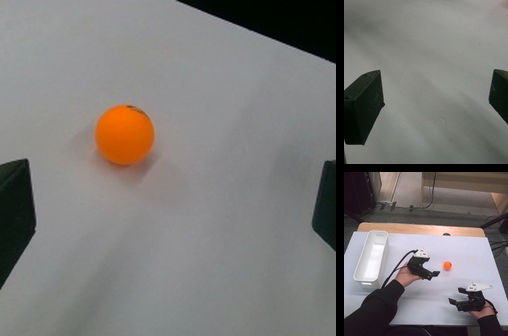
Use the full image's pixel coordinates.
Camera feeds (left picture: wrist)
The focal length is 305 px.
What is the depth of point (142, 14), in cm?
35.3
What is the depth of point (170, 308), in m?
0.16
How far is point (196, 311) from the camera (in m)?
0.16
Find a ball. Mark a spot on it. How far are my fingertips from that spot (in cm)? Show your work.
Where the fingertips would meet: at (168, 173), depth ≈ 11.2 cm
Ball: at (125, 133), depth ≈ 19.2 cm
Ahead = object depth - fingertip depth = 19.2 - 11.2 = 8.0 cm
Right of the fingertips ≈ -2.0 cm
Down from the fingertips ≈ -2.4 cm
Straight-line distance = sqrt(ahead^2 + right^2 + down^2) = sqrt(8.0^2 + (-2.0)^2 + (-2.4)^2) = 8.6 cm
